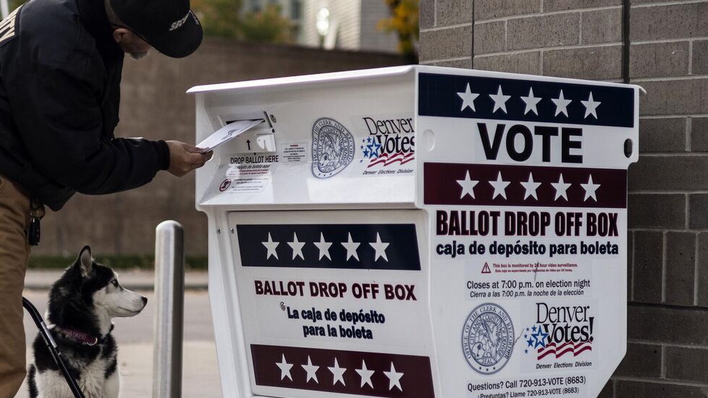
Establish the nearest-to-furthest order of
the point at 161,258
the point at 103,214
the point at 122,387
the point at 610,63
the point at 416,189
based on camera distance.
1. the point at 416,189
2. the point at 610,63
3. the point at 161,258
4. the point at 122,387
5. the point at 103,214

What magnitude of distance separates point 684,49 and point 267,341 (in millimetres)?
1809

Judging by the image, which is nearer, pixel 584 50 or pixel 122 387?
pixel 584 50

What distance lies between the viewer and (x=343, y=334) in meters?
4.99

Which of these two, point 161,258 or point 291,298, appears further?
point 161,258

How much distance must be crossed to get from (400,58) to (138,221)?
6.31 metres

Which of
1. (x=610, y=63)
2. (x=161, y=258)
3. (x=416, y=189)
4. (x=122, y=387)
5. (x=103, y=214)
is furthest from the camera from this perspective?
(x=103, y=214)

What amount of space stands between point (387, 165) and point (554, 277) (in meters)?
0.73

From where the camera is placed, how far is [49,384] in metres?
5.68

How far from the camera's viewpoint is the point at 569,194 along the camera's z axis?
504 cm

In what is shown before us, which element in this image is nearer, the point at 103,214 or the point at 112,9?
the point at 112,9

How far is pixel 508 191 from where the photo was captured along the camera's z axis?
4829 millimetres

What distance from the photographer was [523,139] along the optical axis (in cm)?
489

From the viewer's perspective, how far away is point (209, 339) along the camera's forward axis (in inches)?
622

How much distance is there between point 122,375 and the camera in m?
12.0

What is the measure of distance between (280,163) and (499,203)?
30.9 inches

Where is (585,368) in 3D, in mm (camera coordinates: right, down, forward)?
(788, 578, 5103)

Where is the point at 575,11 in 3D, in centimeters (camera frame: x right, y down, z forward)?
(83, -71, 565)

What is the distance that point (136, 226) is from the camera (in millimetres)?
28649

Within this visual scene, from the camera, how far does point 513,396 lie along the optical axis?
485 cm

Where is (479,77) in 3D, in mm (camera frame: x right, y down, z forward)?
(398, -387, 4741)

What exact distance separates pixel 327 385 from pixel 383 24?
23.0m

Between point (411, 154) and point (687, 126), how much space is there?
1229mm
